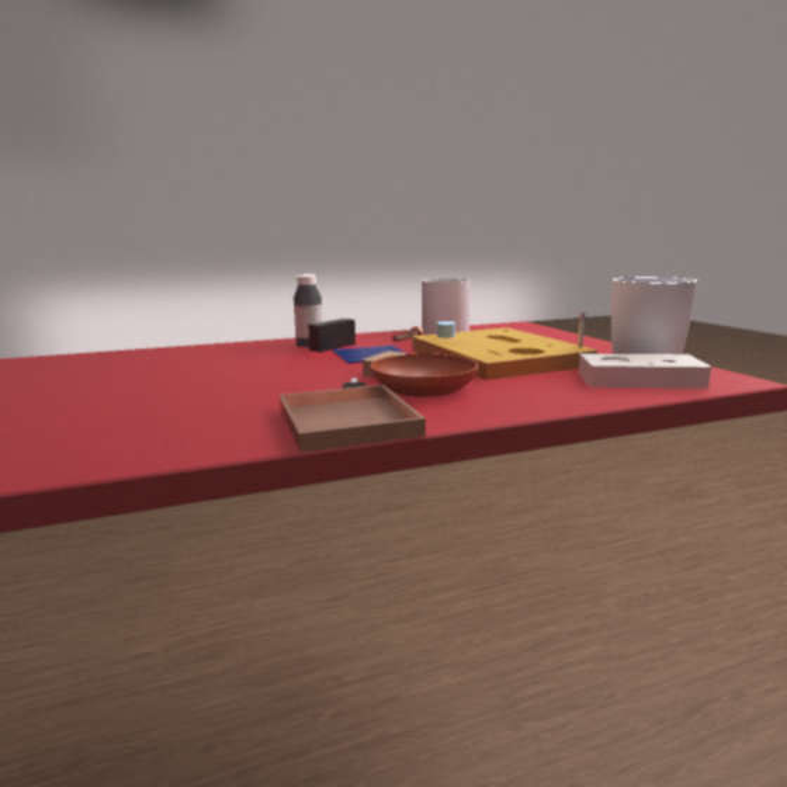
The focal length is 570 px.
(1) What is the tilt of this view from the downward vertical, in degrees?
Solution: 74 degrees
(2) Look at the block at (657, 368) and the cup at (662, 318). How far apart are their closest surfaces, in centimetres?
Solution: 1.6 centimetres
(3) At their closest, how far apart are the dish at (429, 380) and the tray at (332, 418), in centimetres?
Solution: 0.8 centimetres
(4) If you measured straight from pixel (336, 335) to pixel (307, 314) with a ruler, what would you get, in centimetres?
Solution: 5.8 centimetres
